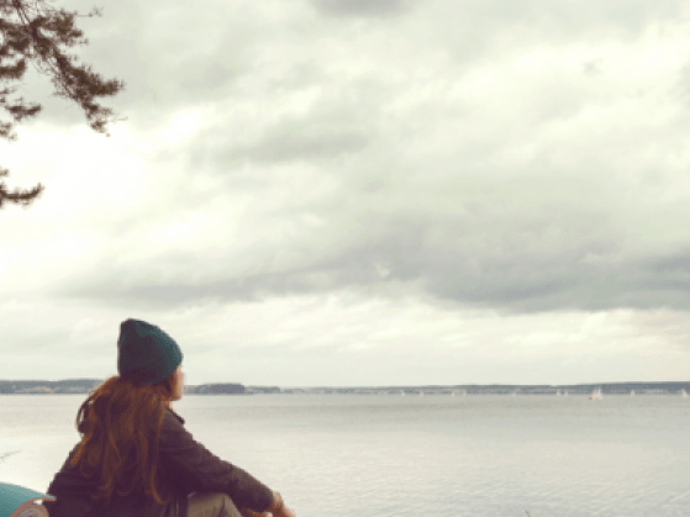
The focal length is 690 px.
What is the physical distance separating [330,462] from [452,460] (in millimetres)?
7207

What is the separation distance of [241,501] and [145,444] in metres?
0.65

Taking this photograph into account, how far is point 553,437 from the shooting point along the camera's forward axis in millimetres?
60606

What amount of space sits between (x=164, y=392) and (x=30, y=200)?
5.77m

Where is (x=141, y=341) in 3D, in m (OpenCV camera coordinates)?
(-1.05, 0.43, 3.58)

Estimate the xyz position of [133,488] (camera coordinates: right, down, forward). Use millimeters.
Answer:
(-1036, 1129, 3422)

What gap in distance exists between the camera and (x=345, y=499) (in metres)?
25.6

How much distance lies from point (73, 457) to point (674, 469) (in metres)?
38.7

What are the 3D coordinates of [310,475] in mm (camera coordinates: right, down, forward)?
(-1633, 10330, 33052)

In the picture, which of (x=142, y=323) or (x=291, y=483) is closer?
(x=142, y=323)

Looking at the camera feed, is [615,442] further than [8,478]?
Yes

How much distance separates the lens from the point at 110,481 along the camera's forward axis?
3364 mm

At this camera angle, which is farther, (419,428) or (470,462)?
(419,428)

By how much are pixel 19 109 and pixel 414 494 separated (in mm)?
23080

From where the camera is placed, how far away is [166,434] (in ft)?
11.4

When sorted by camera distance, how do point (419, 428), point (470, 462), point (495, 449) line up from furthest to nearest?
point (419, 428)
point (495, 449)
point (470, 462)

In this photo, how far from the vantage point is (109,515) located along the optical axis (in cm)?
343

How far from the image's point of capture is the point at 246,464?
1495 inches

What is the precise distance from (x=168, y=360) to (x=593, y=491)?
2832 centimetres

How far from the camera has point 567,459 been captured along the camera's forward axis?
135ft

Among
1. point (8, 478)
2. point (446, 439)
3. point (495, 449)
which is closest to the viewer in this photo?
point (8, 478)

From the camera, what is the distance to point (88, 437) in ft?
11.5

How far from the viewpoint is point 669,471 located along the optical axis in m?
34.9
